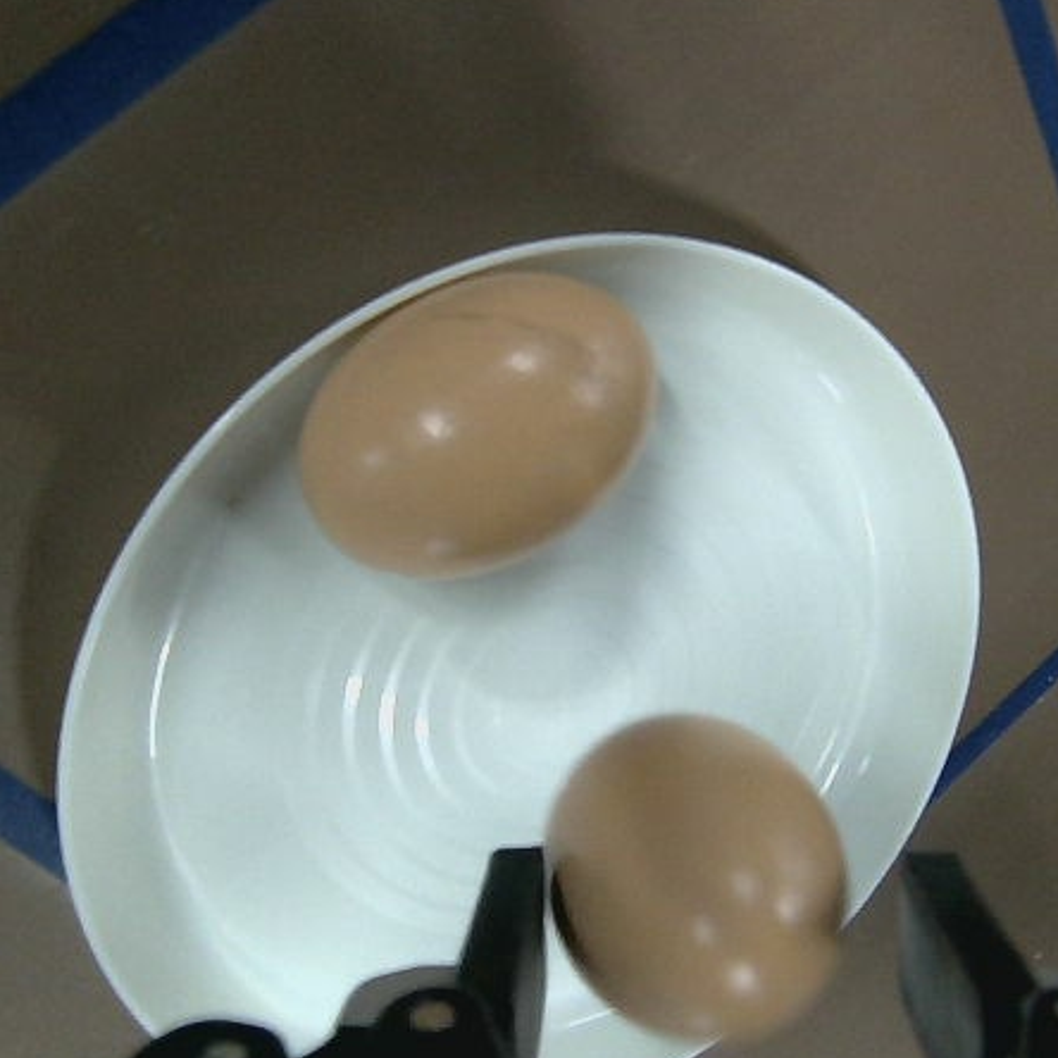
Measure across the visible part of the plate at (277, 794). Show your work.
Actual span ≈ 17.9 cm
Opposite edges: (62, 737), (972, 505)
Span in pixels = √((972 - 62)² + (737 - 505)²) = 939 px
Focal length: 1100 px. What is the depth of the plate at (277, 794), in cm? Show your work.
Depth = focal length · actual span / span in pixels = 1100 · 17.9 / 939 = 21.0 cm
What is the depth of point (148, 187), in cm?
16.4
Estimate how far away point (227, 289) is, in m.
0.17
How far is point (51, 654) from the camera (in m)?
0.18
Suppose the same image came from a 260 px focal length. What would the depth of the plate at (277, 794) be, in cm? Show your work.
Depth = focal length · actual span / span in pixels = 260 · 17.9 / 939 = 5.0 cm
